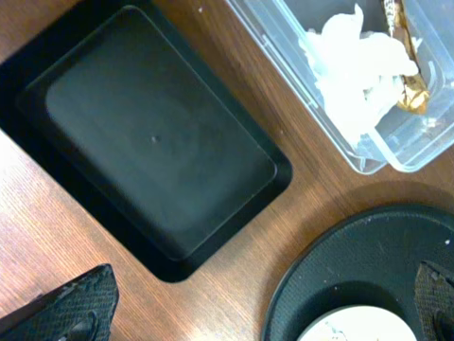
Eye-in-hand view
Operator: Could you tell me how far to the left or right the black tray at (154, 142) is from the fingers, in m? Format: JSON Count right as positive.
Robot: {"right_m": -0.128}
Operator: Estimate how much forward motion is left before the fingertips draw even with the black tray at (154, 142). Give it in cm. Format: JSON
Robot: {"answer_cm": 25.4}
